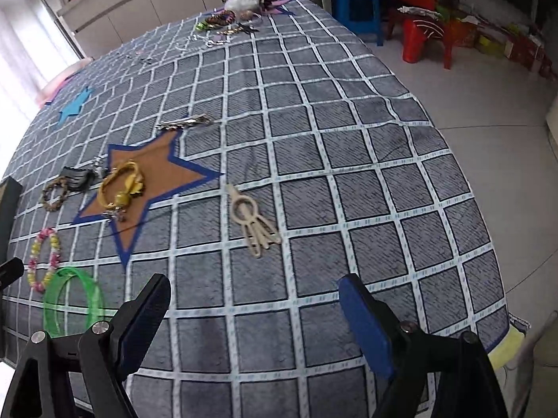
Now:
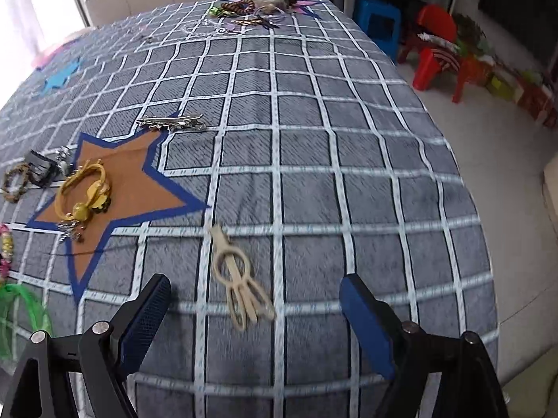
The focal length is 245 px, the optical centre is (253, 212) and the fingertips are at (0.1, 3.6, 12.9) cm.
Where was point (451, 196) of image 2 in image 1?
[420, 137]
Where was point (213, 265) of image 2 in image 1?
[230, 212]
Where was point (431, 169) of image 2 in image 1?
[398, 119]
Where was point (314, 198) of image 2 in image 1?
[300, 154]
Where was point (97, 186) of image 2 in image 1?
[133, 178]
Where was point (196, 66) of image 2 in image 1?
[194, 76]
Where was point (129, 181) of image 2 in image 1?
[158, 170]
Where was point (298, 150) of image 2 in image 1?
[284, 124]
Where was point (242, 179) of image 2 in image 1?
[245, 151]
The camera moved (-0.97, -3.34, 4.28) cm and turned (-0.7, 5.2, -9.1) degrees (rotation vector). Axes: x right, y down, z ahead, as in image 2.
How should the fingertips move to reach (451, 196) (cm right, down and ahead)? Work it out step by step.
Same point in image 1: (420, 137)
Lens distortion: too large to triangulate
Estimated depth ≈ 13.6 cm
Right of the camera ≈ 14.6 cm
Down from the camera ≈ -1.2 cm
Offset = (right, down, depth) - fingertips = (14.6, -1.2, 13.6) - (0.1, 3.6, 12.9) = (14.5, -4.8, 0.7) cm
Would the fingertips close on that exact spot? no
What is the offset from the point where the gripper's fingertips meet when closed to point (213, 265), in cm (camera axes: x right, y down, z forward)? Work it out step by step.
Same point in image 1: (230, 212)
Lens distortion: small
Without the rotation = (230, 212) rotated by (0.7, -5.2, 9.1) degrees = (208, 204)
Shift in y = 204 - 265 = -61 px
Pixels from centre = 204 - 212 = -8 px
Depth = (focal length * move down - pixels from centre * move ahead) / shift = (245 * (-3.34) - (-8) * 4.28) / (-61) = (-818.3 - (-34.24)) / (-61) = -784.06 / (-61) = 12.9 cm
Right of the camera = (x - centre x) * depth / focal length = (213 - 253) * 12.9 / 245 = -2.1 cm
Down from the camera = (y - centre y) * depth / focal length = (265 - 212) * 12.9 / 245 = 2.8 cm
Offset = (right, down, depth) - fingertips = (-2.1, 2.8, 12.9) - (0.1, 3.6, 12.9) = (-2.2, -0.8, 0.0) cm
Would the fingertips close on that exact spot? maybe
